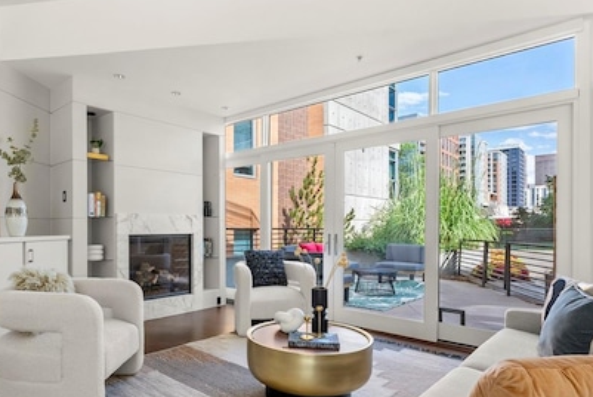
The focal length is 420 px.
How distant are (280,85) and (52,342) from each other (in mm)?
3490

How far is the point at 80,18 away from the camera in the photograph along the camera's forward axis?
3.63 metres

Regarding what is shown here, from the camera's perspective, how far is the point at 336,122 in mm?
4955

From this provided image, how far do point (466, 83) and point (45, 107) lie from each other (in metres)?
4.23

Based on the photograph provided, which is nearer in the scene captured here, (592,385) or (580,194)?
(592,385)

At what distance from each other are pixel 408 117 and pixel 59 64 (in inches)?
134

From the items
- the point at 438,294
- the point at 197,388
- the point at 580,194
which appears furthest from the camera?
the point at 438,294

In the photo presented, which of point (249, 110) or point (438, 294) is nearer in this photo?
point (438, 294)

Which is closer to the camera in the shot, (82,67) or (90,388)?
(90,388)

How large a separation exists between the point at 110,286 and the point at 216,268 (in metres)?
2.88

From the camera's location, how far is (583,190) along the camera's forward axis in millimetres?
3477

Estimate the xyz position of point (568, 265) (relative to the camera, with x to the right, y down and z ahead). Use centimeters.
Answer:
(206, 54, 351)

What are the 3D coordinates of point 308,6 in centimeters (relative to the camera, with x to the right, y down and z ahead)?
(6, -152, 353)

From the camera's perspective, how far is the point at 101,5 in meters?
3.62

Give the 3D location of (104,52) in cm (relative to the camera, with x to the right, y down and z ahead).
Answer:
(-171, -128, 361)

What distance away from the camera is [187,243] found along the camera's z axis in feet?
17.4

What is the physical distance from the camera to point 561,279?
2.75 metres

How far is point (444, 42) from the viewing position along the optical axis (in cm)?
380

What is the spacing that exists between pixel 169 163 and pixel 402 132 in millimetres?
2729

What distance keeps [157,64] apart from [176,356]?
268cm

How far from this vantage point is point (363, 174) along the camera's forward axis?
4731 mm

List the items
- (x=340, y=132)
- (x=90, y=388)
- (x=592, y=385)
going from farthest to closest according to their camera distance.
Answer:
(x=340, y=132) → (x=90, y=388) → (x=592, y=385)

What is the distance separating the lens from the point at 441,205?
4171 mm
